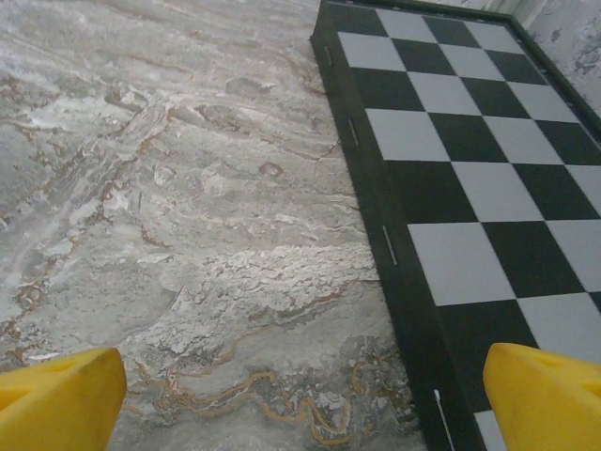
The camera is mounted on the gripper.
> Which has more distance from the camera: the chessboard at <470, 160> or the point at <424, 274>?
The chessboard at <470, 160>
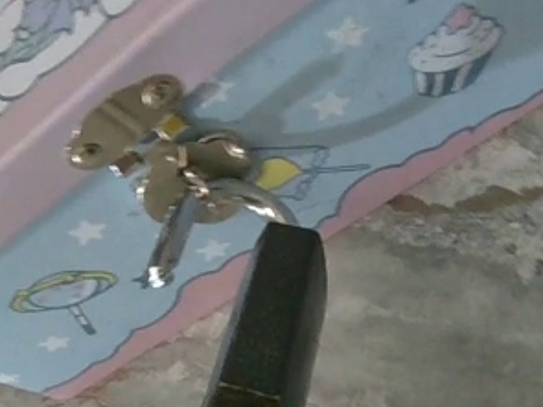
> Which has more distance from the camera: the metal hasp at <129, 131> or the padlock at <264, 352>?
The metal hasp
